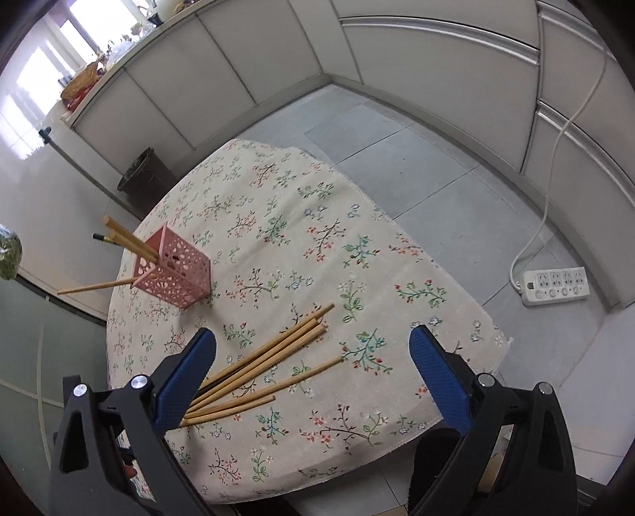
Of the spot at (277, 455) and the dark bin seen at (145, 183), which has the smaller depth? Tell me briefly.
The spot at (277, 455), I think.

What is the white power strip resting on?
The grey tiled floor

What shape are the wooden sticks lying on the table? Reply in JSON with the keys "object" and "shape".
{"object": "wooden sticks", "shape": "long, thin rods"}

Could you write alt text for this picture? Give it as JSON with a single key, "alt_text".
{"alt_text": "Wide-angle view from above of a kitchen table with a flowery cloth, loose wooden sticks and a pink holder, with two dark gripper fingers with blue pads in the foreground."}

